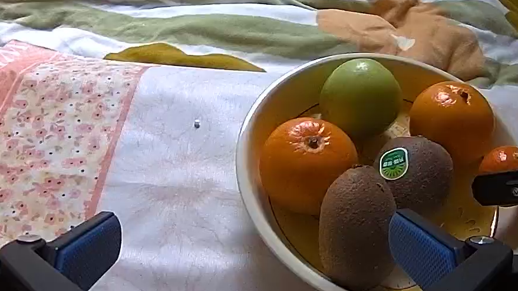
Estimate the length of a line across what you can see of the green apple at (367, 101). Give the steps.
Actual size ≈ 5.3 cm
Edges: (330, 75), (394, 120)
Size in pixels = √((394 - 330)² + (120 - 75)²) = 78 px
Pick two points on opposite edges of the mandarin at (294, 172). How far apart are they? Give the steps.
Actual size ≈ 5.8 cm
Edges: (272, 202), (332, 124)
Size in pixels = √((332 - 272)² + (202 - 124)²) = 98 px
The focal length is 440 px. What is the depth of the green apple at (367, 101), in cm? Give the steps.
Depth = focal length × actual size / size in pixels = 440 × 5.3 / 78 = 29.9 cm
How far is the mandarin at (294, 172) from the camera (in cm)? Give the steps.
Depth = focal length × actual size / size in pixels = 440 × 5.8 / 98 = 26.0 cm
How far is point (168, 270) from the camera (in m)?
0.246
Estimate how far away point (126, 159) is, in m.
0.301
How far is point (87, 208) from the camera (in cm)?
27.3
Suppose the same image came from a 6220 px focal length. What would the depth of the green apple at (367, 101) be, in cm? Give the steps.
Depth = focal length × actual size / size in pixels = 6220 × 5.3 / 78 = 422.6 cm
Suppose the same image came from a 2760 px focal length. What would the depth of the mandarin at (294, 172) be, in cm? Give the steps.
Depth = focal length × actual size / size in pixels = 2760 × 5.8 / 98 = 163.3 cm
